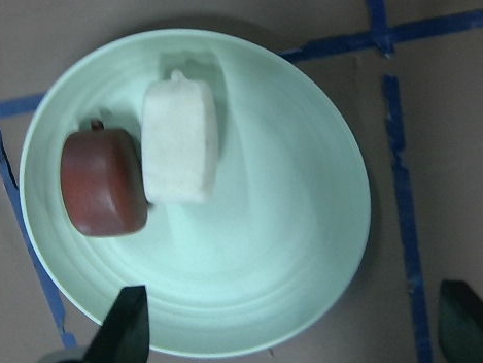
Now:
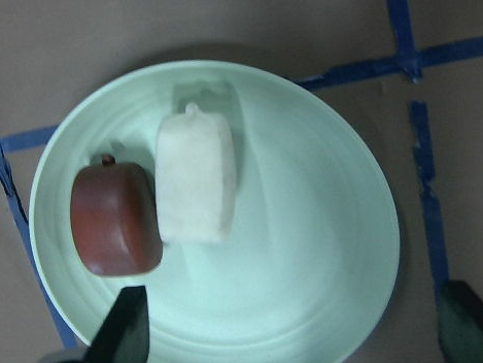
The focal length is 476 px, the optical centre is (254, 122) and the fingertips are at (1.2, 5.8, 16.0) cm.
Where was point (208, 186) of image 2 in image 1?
[191, 148]
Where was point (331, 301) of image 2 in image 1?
[306, 265]
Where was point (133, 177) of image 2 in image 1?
[120, 142]
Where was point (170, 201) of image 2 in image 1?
[155, 161]
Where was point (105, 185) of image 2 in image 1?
[94, 149]
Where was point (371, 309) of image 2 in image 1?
[343, 272]
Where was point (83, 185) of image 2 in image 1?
[73, 149]
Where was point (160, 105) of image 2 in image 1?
[146, 73]
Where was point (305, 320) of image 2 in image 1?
[281, 283]
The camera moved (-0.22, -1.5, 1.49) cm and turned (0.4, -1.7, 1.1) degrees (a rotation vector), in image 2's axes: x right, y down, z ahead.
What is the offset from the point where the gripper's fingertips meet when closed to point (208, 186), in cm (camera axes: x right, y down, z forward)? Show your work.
In image 1: (191, 148)
Lens distortion: small
With the camera's turn undone = (191, 148) rotated by (-0.4, 1.7, -1.1) degrees = (206, 152)
Parallax in y = 152 - 186 = -34 px
Pixels from centre = 152 - 122 = 30 px
Depth = (focal length * move down - pixels from centre * move ahead) / parallax = (476 * (-1.5) - 30 * 1.49) / (-34) = (-714 - 44.7) / (-34) = -758.7 / (-34) = 22.3 cm
Right of the camera = (x - centre x) * depth / focal length = (208 - 254) * 22.3 / 476 = -2.2 cm
Down from the camera = (y - centre y) * depth / focal length = (186 - 122) * 22.3 / 476 = 3.0 cm
From the fingertips = (right, down, depth) - fingertips = (-2.2, 3.0, 22.3) - (1.2, 5.8, 16.0) = (-3.4, -2.8, 6.3) cm
Between the fingers? no
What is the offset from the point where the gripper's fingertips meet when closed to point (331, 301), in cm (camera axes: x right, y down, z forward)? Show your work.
In image 1: (306, 265)
Lens distortion: small
With the camera's turn undone = (306, 265) rotated by (-0.4, 1.7, -1.1) degrees = (323, 268)
Parallax in y = 268 - 301 = -33 px
Pixels from centre = 268 - 122 = 146 px
Depth = (focal length * move down - pixels from centre * move ahead) / parallax = (476 * (-1.5) - 146 * 1.49) / (-33) = (-714 - 217.54) / (-33) = -931.54 / (-33) = 28.2 cm
Right of the camera = (x - centre x) * depth / focal length = (331 - 254) * 28.2 / 476 = 4.6 cm
Down from the camera = (y - centre y) * depth / focal length = (301 - 122) * 28.2 / 476 = 10.6 cm
From the fingertips = (right, down, depth) - fingertips = (4.6, 10.6, 28.2) - (1.2, 5.8, 16.0) = (3.4, 4.8, 12.2) cm
Between the fingers? no
